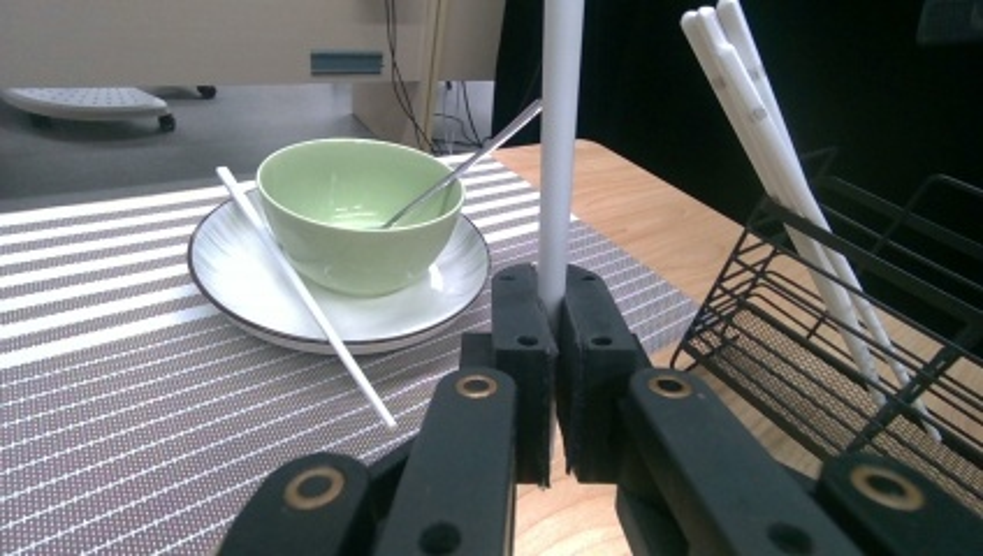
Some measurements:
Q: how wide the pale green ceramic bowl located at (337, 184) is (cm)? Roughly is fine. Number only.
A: 10
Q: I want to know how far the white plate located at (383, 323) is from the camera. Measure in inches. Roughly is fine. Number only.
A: 12
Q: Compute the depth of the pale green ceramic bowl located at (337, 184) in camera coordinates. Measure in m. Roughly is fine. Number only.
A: 0.34
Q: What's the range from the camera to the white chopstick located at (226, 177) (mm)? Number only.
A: 335
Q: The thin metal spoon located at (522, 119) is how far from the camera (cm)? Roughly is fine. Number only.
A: 32
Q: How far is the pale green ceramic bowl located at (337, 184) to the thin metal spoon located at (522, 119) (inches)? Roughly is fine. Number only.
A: 5
